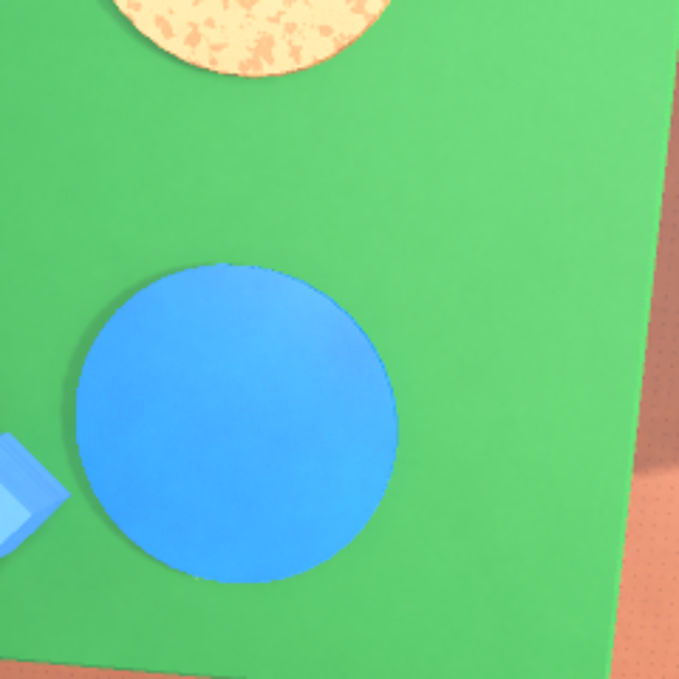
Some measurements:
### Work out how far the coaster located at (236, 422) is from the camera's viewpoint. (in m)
0.334 m, roughly.

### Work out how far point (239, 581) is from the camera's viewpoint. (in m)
0.338 m, roughly.

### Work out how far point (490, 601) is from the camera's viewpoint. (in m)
0.328 m, roughly.

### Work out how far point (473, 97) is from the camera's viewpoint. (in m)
0.318 m, roughly.

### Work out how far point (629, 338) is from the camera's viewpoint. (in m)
0.314 m, roughly.

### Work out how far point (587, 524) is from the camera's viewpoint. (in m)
0.321 m, roughly.

